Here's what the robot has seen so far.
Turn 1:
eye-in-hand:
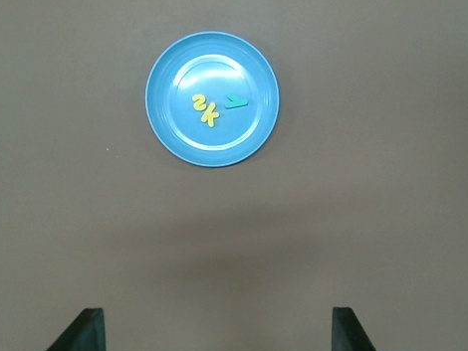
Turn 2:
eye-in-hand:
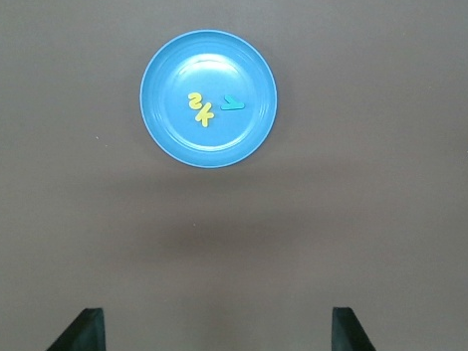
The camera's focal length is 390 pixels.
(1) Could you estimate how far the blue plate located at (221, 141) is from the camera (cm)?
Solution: 59.0 cm or so.
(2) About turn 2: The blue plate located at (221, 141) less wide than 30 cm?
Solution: Yes
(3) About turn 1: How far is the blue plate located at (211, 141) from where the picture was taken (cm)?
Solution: Around 59.8 cm.
